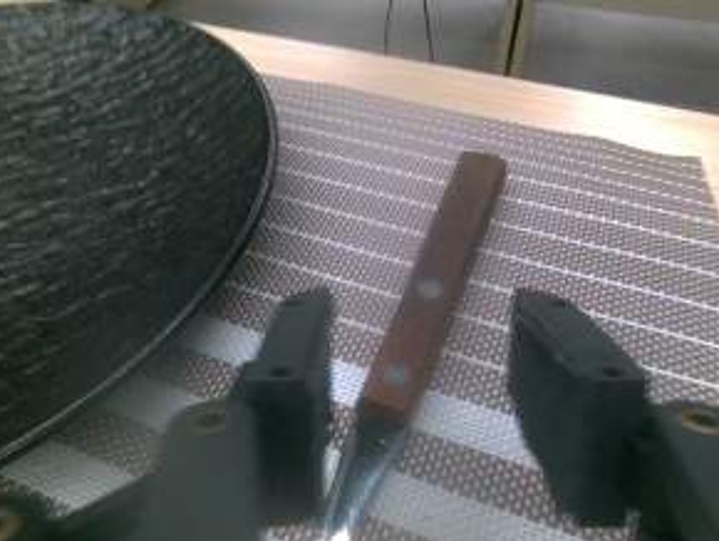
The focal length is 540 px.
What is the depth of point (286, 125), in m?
0.209
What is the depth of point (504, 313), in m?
0.149
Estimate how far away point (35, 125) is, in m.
0.188
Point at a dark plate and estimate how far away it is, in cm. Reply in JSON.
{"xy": [63, 125], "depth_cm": 18.7}
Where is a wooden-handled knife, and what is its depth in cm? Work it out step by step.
Pixel: (405, 358)
Edge pixels: (373, 368), (426, 389)
Span in pixels = √((426 − 373)² + (389 − 368)²) = 57 px
Physical span ≈ 1.4 cm
Depth = focal length × physical span ÷ span in pixels = 540 × 1.4 ÷ 57 = 13.3 cm
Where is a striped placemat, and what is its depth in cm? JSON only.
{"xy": [606, 229], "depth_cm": 16.7}
